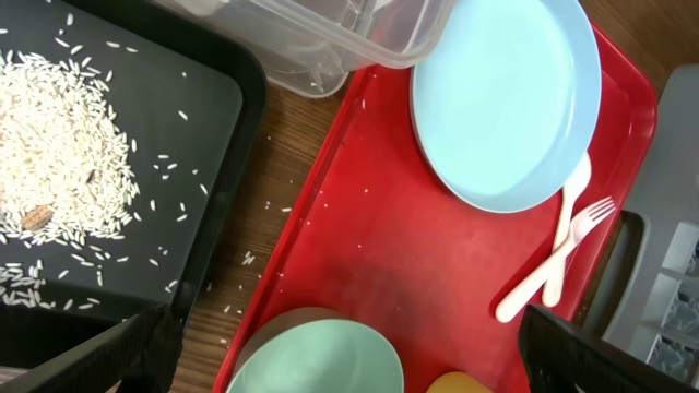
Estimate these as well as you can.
How would you describe where the black tray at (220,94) is, relative to the fingers, on all three gripper axes? I need it in millimeters. Return JSON. Positive means right and up and forward.

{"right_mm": -79, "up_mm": 34, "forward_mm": 150}

can u tell if the plate at (506,92) is left or right of gripper
Return JSON.

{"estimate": "right"}

Could you work out how far sideways the hand has to go to line up with the white plastic fork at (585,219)? I need it in millimeters. Return JSON. Count right as positive.

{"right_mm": 225}

If we only count the gripper's forward direction, how far is the plate at (506,92) from the fingertips? I need it in millimeters. Return JSON.

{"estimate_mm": 228}

how much do we shift the wrist sideways to center the fingers on the bowl at (314,353)
I need it in millimeters. Return JSON. Positive means right.

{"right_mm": -26}

Along the gripper's axis, how far is the white plastic fork ahead of the jaws? I need it in millimeters. Return JSON.

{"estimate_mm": 221}

Distance of the bowl at (314,353) from the lens? I need it in millimeters. Return JSON.

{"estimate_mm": 258}

